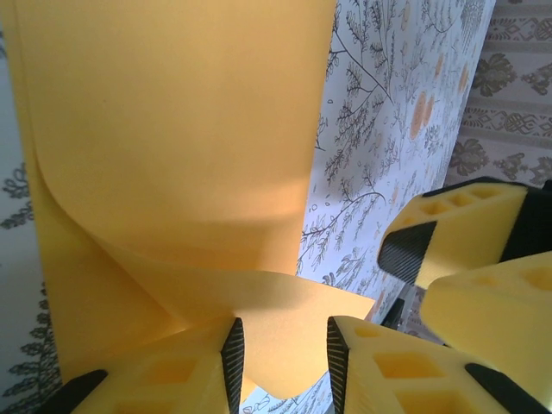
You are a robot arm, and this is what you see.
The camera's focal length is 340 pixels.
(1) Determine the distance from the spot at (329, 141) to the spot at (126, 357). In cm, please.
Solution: 10.9cm or so.
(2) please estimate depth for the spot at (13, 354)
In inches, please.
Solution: That's 2.3in.
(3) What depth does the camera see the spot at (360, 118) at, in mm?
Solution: Its depth is about 165mm.
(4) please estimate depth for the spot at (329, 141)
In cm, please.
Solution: Close to 14.3cm.
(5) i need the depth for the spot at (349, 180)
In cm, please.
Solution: 17.8cm, roughly.
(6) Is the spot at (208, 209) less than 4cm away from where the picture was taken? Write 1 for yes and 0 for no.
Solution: 0
